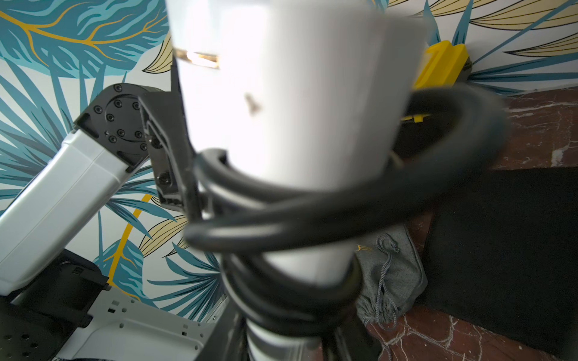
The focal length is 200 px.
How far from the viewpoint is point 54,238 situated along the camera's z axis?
7.99 inches

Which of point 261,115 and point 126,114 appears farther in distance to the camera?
point 126,114

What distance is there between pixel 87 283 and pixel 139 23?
52.4 cm

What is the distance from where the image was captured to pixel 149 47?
49.4 cm

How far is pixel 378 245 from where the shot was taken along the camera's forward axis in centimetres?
35.9

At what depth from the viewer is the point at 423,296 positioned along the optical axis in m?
0.316

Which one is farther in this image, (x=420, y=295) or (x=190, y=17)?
(x=420, y=295)

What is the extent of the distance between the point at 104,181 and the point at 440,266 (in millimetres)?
464

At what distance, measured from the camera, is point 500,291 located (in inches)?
10.49

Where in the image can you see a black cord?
(312, 212)

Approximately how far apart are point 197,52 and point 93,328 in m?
0.333

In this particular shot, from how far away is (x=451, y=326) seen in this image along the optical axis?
28.3 centimetres

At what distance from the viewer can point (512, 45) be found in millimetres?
408

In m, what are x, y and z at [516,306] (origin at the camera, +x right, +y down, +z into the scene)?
(0.289, 0.149, 0.251)

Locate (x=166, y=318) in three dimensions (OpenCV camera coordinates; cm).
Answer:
(-17.4, 19.4, 29.9)

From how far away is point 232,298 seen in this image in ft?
0.185

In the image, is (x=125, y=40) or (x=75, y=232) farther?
(x=125, y=40)

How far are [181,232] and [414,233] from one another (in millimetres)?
589
